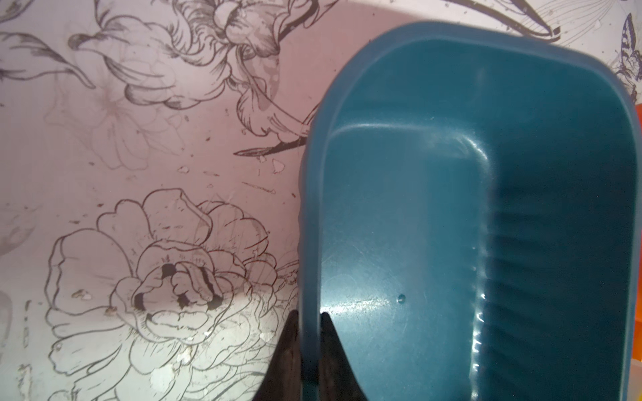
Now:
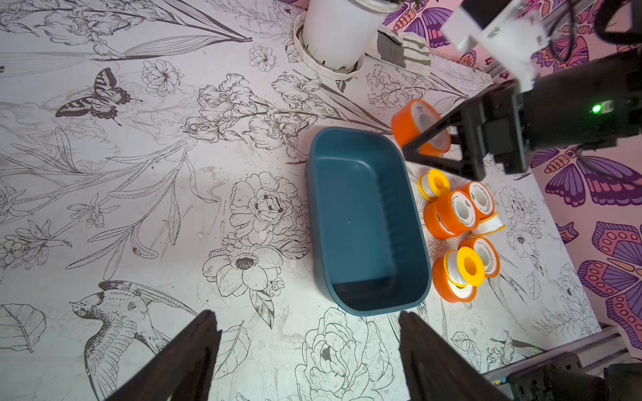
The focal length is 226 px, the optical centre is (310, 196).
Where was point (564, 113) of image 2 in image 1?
moved
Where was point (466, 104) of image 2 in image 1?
moved
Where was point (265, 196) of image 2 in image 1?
[166, 270]
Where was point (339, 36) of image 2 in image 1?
out of view
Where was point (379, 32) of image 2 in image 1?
out of view
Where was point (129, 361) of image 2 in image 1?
out of view
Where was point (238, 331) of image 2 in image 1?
out of view
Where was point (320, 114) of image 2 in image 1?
out of view
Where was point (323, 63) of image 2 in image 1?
out of view
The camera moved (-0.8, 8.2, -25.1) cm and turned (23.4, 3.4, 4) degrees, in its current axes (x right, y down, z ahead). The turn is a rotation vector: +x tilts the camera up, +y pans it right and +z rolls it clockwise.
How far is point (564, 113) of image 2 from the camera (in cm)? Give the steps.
Match in image 1: it moved, so can't triangulate
Depth by eye ≈ 15.4 cm
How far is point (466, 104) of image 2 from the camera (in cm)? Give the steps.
Match in image 1: it moved, so can't triangulate
Depth by eye ≈ 18.9 cm
